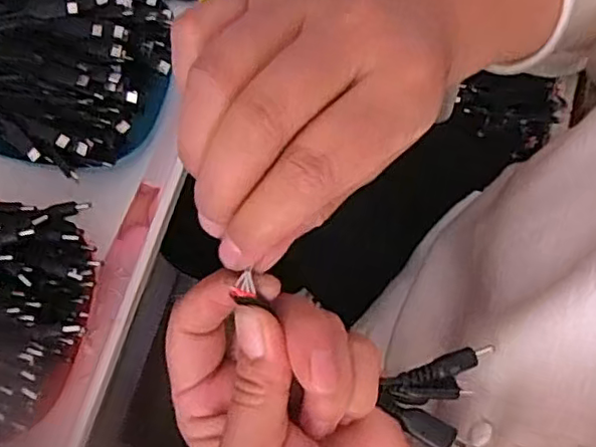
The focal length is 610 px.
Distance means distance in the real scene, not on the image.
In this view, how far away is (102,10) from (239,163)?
0.236m

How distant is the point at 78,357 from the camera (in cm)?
36.1

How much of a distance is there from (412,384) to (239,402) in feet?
0.234

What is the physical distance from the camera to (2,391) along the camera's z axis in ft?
1.006

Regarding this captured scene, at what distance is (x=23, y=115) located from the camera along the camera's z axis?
1.163ft

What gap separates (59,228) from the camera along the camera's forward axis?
35.3cm

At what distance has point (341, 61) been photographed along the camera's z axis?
179 mm

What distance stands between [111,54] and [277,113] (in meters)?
0.224

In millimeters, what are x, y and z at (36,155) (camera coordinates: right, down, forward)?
(-158, -41, 363)

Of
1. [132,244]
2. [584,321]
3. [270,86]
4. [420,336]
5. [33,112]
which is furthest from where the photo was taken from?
[132,244]

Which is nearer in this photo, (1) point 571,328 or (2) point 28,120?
(1) point 571,328

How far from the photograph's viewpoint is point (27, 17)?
1.183ft

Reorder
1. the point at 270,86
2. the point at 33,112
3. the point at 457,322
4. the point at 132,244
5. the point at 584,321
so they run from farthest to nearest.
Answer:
the point at 132,244
the point at 33,112
the point at 457,322
the point at 584,321
the point at 270,86

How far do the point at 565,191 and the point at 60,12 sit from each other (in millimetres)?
288

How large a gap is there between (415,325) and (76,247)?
20.0cm

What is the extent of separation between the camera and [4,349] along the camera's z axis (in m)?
0.305

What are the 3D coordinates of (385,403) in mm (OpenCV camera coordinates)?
(34, 71, 236)

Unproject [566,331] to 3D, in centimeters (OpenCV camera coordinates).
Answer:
(9.7, 4.0, 22.2)

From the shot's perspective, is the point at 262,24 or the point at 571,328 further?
the point at 571,328

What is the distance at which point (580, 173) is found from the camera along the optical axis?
0.820 ft

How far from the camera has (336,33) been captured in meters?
0.182

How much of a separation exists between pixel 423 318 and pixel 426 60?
0.174 metres

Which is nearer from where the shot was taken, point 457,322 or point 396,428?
point 396,428
